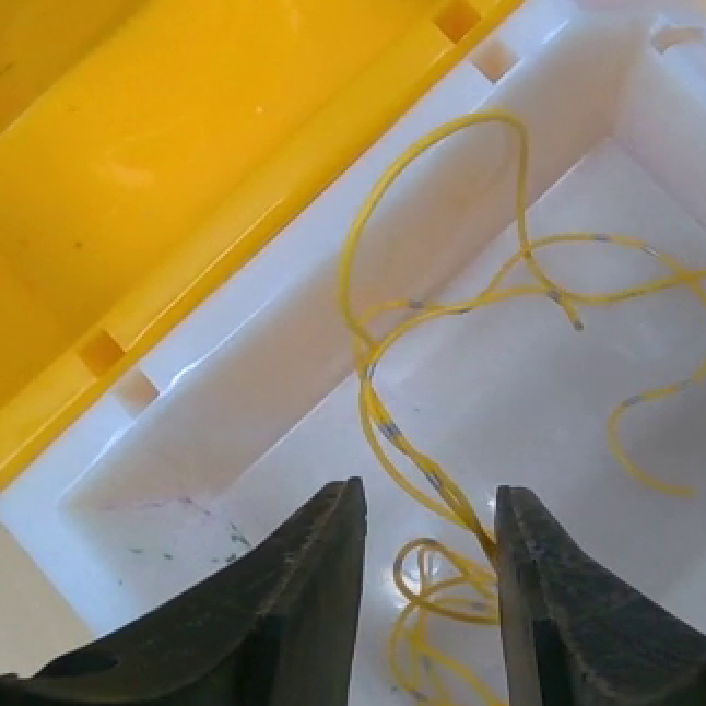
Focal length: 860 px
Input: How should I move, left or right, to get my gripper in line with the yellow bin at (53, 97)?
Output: left
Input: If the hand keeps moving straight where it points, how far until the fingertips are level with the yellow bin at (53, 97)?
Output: around 0.137 metres
